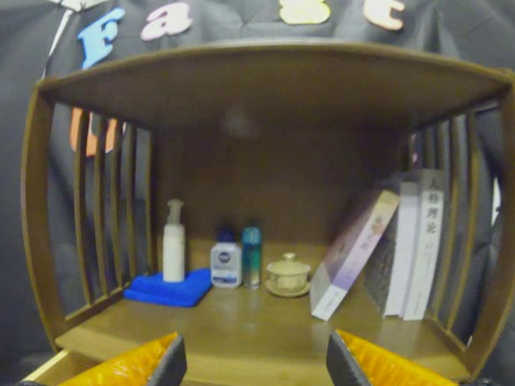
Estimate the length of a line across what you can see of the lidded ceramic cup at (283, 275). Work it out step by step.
Physical size ≈ 8.0 cm
Edge pixels: (264, 275), (308, 275)
Size in the image = 308 − 264 = 44 px
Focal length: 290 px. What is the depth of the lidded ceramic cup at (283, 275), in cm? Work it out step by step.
Depth = focal length × physical size ÷ size in the image = 290 × 8.0 ÷ 44 = 52.7 cm
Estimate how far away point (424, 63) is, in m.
0.200
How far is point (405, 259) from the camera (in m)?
0.387
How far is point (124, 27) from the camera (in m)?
0.849
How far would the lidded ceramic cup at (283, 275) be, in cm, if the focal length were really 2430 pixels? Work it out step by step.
Depth = focal length × physical size ÷ size in the image = 2430 × 8.0 ÷ 44 = 441.8 cm
